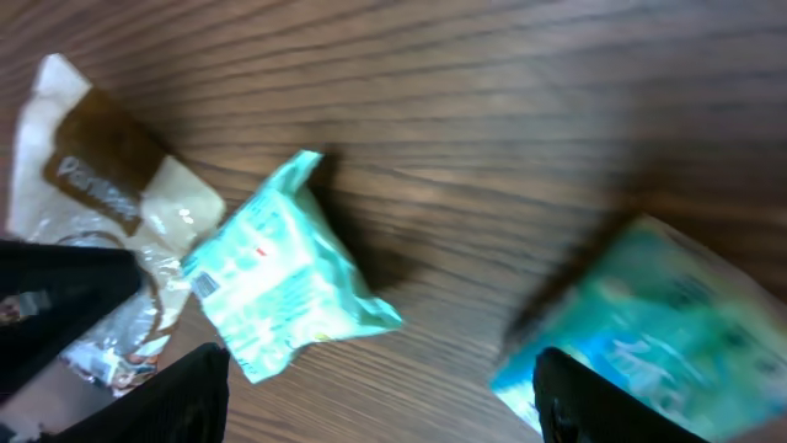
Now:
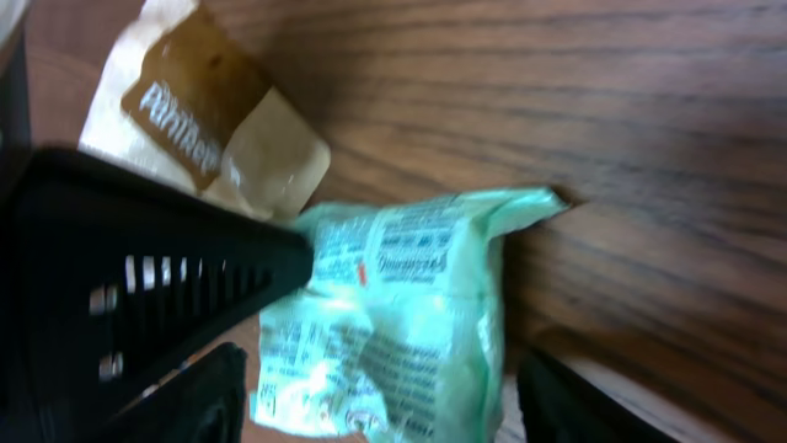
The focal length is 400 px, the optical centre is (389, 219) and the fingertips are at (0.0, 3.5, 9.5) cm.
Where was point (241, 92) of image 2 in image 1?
[145, 159]
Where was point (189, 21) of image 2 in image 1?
[86, 101]
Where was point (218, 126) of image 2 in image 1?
[131, 186]
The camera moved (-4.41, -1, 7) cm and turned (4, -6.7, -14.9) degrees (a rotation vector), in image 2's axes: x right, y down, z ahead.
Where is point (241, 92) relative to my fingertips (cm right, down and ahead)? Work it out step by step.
Same point in image 1: (145, 159)
Lens distortion: too large to triangulate
Estimated depth ≈ 17.3 cm
Right of the camera = (x − centre x) × depth / focal length = (241 − 389) × 17.3 / 400 = -6.4 cm
Down from the camera = (y − centre y) × depth / focal length = (92 − 219) × 17.3 / 400 = -5.5 cm
From the fingertips = (right, down, depth) − fingertips = (-6.4, -5.5, 17.3) − (0.0, 3.5, 9.5) = (-6.4, -9.0, 7.8) cm
Between the fingers? no
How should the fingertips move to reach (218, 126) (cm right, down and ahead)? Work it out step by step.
Same point in image 1: (131, 186)
Lens distortion: too large to triangulate
Estimated depth ≈ 17.8 cm
Right of the camera = (x − centre x) × depth / focal length = (218 − 389) × 17.8 / 400 = -7.6 cm
Down from the camera = (y − centre y) × depth / focal length = (126 − 219) × 17.8 / 400 = -4.1 cm
From the fingertips = (right, down, depth) − fingertips = (-7.6, -4.1, 17.8) − (0.0, 3.5, 9.5) = (-7.6, -7.6, 8.3) cm
Between the fingers? no
